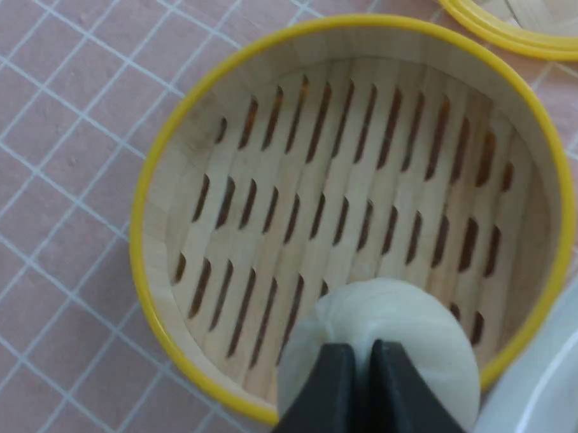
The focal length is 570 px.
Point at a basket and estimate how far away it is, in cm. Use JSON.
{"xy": [356, 161], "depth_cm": 32.9}
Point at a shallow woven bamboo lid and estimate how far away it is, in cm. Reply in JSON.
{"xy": [549, 29], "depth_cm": 35.2}
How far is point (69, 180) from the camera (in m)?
0.377
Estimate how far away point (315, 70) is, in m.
0.332
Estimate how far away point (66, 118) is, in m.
0.389
